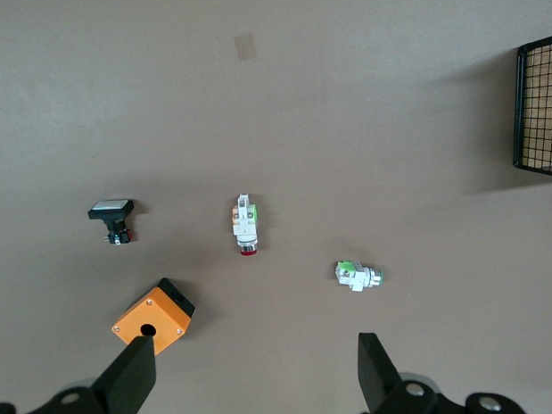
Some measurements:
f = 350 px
> Are the camera and the orange box @ (154, 318) separated by more than 70cm? (Y/N)
N.
> Are the camera and the point at (54, 364) more than 40cm apart? (Y/N)
Y.
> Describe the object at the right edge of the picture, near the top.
It is part of a black wire mesh basket or tray.
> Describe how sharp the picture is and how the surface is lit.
The picture is fairly sharp, and the surface is lit evenly with soft shadows beside the objects.
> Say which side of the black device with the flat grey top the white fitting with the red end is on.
The white fitting with the red end is to the right of the black device.
